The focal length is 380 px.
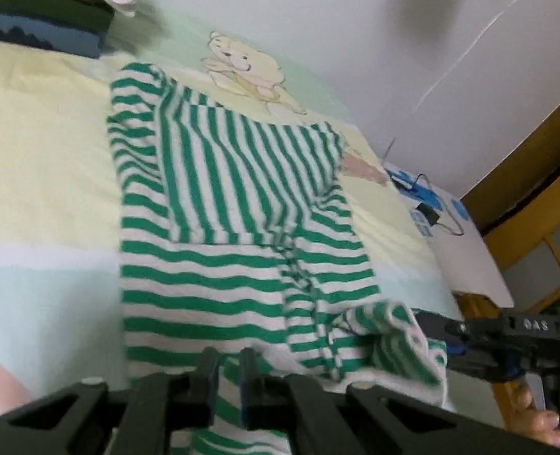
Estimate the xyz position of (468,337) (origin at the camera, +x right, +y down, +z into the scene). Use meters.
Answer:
(0.141, 0.077, 0.248)

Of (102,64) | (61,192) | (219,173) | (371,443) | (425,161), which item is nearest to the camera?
(371,443)

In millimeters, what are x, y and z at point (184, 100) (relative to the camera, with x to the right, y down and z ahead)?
(-92, -128, 354)

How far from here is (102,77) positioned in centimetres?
36.2

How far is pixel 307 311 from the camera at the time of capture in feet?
0.91

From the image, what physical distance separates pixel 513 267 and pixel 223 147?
55.35 inches

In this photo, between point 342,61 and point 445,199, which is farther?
point 445,199

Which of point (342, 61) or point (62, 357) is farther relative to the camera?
point (342, 61)

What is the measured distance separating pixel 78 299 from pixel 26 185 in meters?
0.10

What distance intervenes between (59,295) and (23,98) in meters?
0.21

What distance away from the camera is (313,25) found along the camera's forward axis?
0.70 metres

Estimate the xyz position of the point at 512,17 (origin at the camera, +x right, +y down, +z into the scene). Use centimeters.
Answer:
(62.4, -56.9, 75.1)

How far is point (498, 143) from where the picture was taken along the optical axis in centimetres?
117.6

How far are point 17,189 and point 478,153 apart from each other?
4.385 feet

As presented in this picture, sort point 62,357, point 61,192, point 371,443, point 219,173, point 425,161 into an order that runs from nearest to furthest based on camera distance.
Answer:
point 371,443
point 62,357
point 61,192
point 219,173
point 425,161

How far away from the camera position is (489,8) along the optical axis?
28.46 inches

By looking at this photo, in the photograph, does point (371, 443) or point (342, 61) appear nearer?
point (371, 443)

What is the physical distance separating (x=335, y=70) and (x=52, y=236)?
0.74 meters

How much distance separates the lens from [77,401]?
0.236ft

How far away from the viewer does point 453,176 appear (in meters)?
1.26

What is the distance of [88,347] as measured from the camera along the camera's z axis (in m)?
0.19

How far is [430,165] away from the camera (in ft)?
3.85

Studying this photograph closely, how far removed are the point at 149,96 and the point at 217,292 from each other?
0.643 ft
